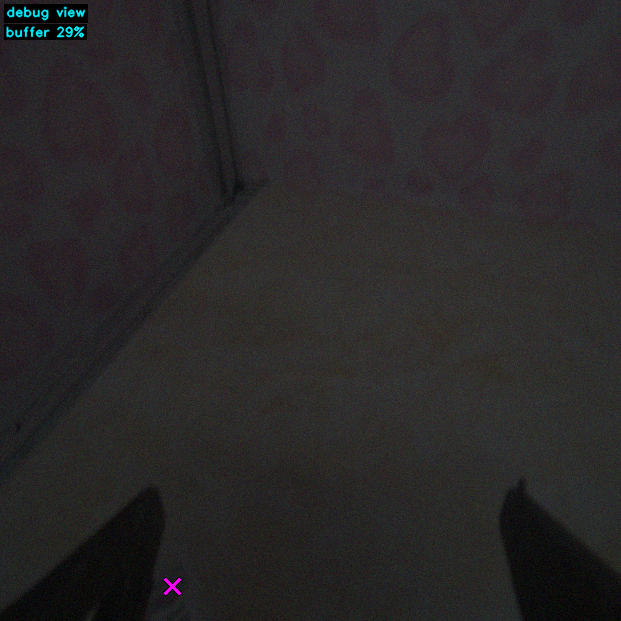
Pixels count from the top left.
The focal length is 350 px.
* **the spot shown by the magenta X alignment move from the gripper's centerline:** Left by 6.7 cm; down by 8.1 cm.
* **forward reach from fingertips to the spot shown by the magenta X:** 2.4 cm.
